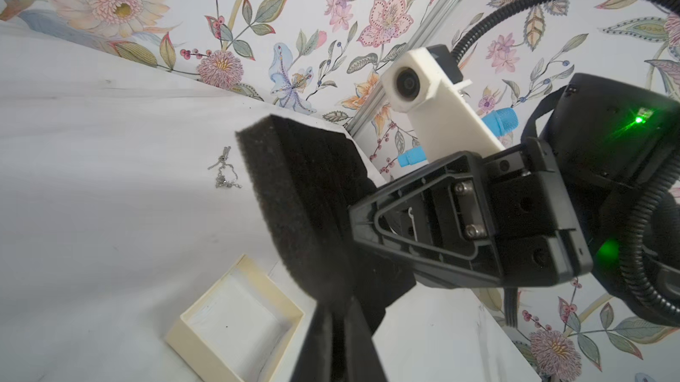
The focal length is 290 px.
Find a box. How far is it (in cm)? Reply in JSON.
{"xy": [231, 335], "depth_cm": 25.8}
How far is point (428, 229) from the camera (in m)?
0.152
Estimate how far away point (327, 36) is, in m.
0.674
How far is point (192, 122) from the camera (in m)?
0.448
